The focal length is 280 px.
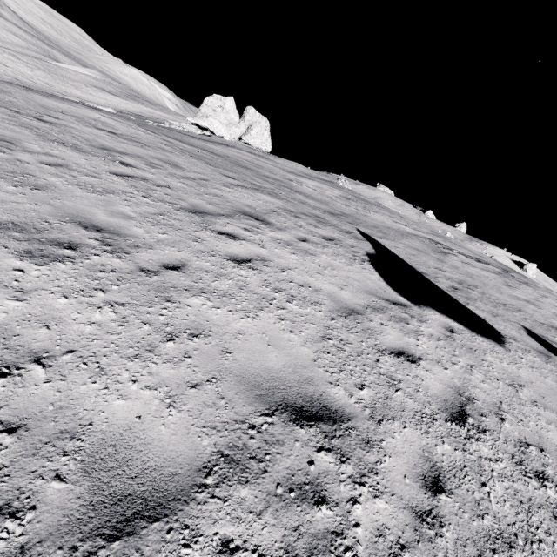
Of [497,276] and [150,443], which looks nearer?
[150,443]

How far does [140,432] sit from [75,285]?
200 centimetres

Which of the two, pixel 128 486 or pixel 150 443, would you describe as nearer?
pixel 128 486

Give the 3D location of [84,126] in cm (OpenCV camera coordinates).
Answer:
(-663, -520, 954)

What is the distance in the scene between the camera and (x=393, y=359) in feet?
14.2

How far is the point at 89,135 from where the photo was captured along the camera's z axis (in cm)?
877

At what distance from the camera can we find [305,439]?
2.64m

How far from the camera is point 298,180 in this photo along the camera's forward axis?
18625mm

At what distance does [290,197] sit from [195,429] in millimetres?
11518

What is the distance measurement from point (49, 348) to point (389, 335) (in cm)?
472

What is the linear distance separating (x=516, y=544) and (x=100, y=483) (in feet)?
11.7

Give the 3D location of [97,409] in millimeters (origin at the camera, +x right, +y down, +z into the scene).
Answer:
(-1447, 1044, 2221)

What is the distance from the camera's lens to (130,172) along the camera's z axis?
7203 millimetres

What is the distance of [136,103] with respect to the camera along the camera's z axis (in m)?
46.9

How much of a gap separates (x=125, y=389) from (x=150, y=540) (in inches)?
43.7

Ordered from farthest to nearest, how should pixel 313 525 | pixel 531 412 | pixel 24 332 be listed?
pixel 531 412 → pixel 24 332 → pixel 313 525

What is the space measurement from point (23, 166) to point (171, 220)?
285 centimetres

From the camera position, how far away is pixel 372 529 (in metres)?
2.20

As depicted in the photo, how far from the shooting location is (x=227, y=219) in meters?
6.88

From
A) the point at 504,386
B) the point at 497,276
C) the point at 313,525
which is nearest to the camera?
the point at 313,525

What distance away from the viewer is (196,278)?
4.24 meters

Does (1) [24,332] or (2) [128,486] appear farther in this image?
(1) [24,332]

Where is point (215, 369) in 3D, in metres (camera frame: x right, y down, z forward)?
(-0.67, 0.96, 2.95)
